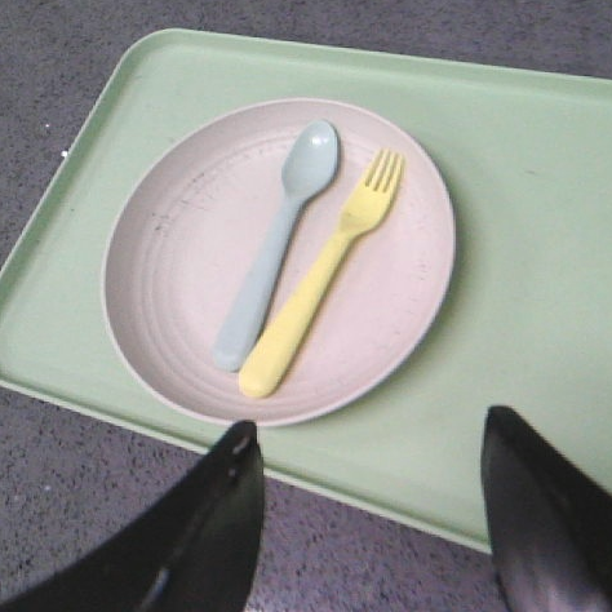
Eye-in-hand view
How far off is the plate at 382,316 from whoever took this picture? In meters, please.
0.347
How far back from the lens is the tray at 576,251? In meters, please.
0.344
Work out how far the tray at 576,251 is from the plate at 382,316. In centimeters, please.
11.0
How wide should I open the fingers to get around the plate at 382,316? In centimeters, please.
19.3
